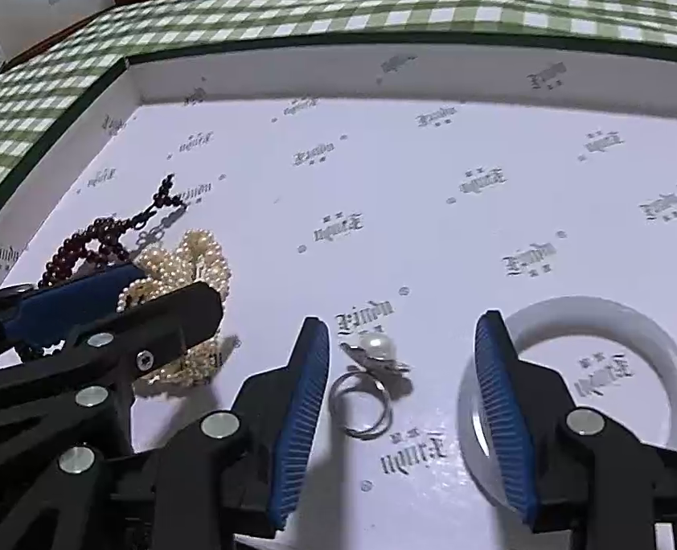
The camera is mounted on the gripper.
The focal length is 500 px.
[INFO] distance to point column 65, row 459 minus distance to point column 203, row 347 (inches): -3.5
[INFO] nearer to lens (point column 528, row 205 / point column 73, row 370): point column 73, row 370
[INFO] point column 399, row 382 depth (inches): 5.6
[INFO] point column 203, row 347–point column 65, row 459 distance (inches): 3.5
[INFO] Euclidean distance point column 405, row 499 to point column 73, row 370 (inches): 3.5
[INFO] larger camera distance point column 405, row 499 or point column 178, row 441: point column 405, row 499
